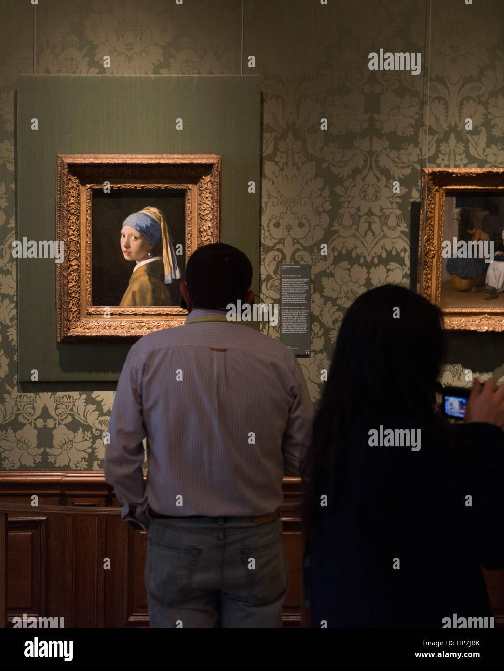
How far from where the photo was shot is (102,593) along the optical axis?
9.79 ft

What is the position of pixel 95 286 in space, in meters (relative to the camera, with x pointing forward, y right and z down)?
(3.02, -0.86, -0.27)

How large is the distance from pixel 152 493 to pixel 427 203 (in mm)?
2186

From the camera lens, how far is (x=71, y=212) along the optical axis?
298 cm

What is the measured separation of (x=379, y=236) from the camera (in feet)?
10.1

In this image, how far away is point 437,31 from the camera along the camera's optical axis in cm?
304

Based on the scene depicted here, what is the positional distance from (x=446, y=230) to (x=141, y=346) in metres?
2.04

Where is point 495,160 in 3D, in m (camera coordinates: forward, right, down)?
(3.08, 1.37, -0.98)

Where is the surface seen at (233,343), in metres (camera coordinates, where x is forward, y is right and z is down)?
(1.68, -0.06, 0.02)

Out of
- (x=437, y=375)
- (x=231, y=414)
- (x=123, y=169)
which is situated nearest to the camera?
(x=437, y=375)

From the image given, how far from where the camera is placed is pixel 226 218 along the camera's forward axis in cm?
302

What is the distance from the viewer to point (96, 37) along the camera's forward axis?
303 cm

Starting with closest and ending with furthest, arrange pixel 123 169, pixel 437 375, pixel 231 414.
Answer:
pixel 437 375 → pixel 231 414 → pixel 123 169

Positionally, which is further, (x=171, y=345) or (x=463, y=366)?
(x=463, y=366)

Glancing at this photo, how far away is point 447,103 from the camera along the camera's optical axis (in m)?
3.07

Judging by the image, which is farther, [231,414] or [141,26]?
[141,26]

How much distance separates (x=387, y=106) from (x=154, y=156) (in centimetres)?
133

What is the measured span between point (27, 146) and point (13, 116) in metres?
0.21

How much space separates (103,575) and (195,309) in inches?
77.9

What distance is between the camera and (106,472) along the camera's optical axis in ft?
5.70

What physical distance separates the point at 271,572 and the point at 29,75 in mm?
2802

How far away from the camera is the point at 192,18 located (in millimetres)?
3031

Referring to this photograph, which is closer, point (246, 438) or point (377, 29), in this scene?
point (246, 438)
